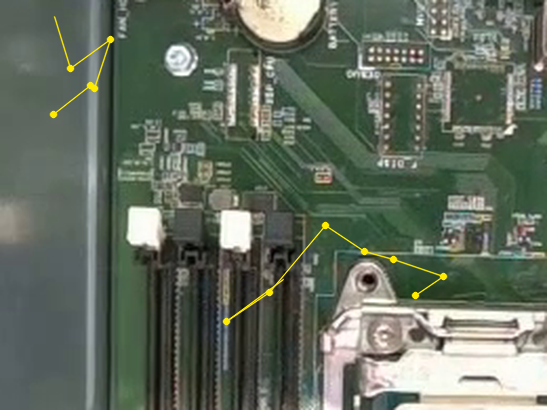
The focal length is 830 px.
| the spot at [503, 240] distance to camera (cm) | 20.2 |
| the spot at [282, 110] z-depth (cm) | 21.0 |
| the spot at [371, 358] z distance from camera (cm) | 20.1 |
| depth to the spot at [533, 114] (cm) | 20.1 |
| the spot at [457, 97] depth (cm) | 20.3 |
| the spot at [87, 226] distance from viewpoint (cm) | 21.0 |
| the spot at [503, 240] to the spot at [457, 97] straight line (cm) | 3.7 |
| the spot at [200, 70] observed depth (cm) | 21.3 |
